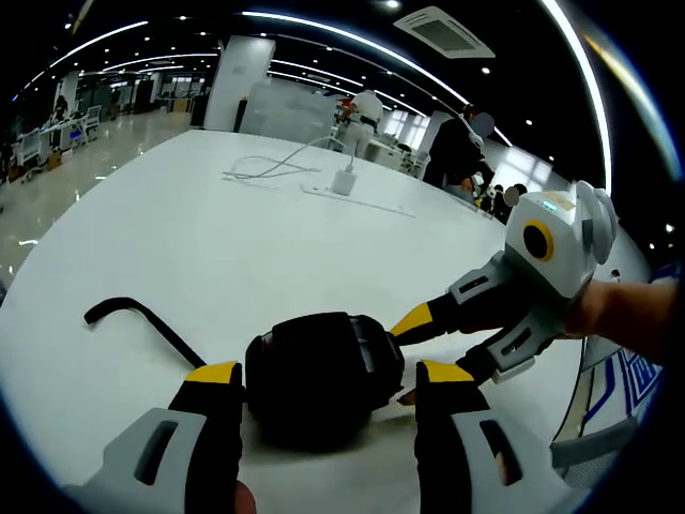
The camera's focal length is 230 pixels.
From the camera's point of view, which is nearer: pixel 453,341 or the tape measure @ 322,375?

the tape measure @ 322,375

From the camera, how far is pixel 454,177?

1239 millimeters

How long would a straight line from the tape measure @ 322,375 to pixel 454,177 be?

1497 millimeters

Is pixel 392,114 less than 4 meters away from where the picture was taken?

no

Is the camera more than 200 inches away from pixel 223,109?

no

